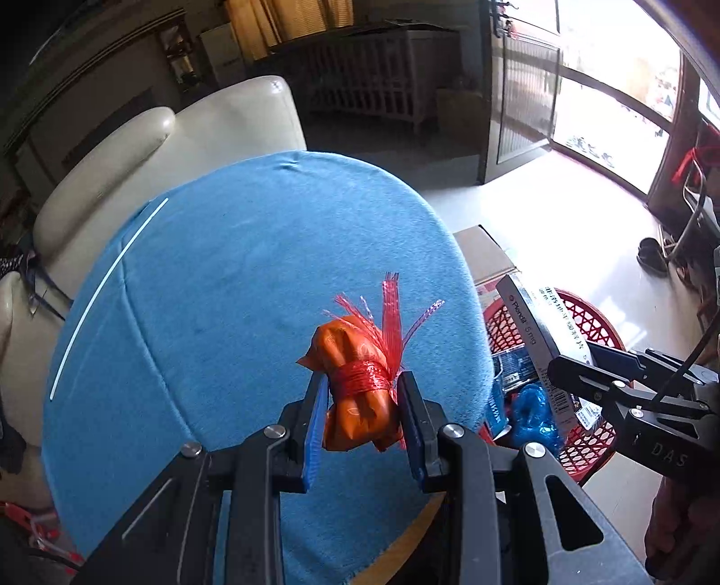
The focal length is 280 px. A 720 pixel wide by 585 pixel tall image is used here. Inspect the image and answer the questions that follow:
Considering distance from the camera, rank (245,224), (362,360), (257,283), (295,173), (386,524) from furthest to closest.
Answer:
(295,173) → (245,224) → (257,283) → (386,524) → (362,360)

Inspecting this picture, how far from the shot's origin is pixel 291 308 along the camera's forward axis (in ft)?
0.930

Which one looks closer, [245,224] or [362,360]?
[362,360]

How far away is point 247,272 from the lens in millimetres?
325

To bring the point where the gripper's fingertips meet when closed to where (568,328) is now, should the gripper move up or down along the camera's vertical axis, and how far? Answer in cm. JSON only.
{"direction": "up", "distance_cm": 2.1}

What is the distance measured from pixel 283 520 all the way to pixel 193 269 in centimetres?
34.3

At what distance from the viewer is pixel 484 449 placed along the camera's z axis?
2.60 inches

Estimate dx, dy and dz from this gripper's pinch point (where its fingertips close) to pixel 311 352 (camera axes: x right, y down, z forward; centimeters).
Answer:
(-2.4, -1.3, 0.6)

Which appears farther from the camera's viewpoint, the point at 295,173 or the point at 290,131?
the point at 290,131

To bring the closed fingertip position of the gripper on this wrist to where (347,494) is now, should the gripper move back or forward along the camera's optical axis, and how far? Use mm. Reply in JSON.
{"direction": "forward", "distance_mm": 49}

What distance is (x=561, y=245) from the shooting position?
1.037 meters

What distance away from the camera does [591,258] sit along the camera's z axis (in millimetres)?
982

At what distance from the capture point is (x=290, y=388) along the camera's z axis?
0.776 feet

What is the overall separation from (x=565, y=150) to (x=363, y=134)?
5.532 ft

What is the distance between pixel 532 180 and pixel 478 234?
4.299 ft

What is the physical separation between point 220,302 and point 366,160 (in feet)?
5.327

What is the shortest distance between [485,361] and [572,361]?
0.104m

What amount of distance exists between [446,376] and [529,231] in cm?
122.3

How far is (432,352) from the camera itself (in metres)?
0.231

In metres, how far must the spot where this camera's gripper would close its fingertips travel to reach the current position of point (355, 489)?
0.117

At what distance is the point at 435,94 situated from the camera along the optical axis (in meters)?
1.416

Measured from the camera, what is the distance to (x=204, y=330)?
287mm

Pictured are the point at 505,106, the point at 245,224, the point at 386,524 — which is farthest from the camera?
the point at 505,106

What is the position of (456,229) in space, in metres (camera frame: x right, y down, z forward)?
(0.433, -0.353, 1.154)

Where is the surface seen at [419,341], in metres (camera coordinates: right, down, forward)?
(0.053, 0.029, 0.239)

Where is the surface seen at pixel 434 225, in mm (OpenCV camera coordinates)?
(89, -99, 312)

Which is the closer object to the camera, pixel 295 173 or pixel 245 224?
pixel 245 224
